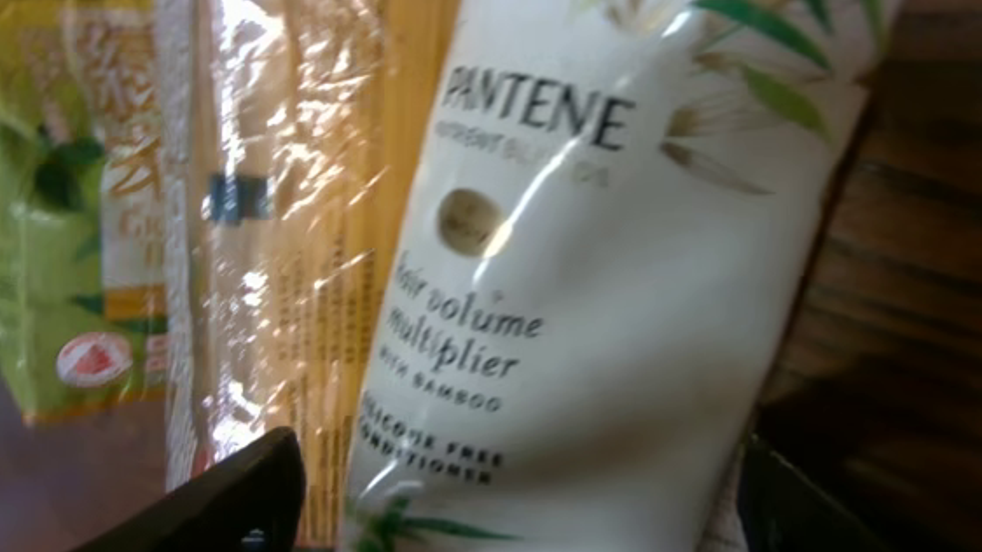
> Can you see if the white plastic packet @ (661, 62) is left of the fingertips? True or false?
False
